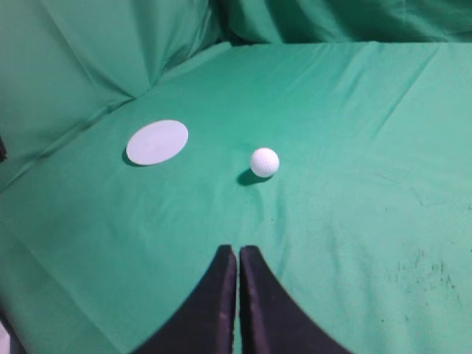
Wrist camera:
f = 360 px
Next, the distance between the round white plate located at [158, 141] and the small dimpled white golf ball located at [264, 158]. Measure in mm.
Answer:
About 275 millimeters
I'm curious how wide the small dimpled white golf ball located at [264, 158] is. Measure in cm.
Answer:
About 3.9 centimeters
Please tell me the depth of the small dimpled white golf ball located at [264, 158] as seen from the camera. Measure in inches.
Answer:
About 19.6 inches
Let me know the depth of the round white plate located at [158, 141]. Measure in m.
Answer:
About 0.693 meters
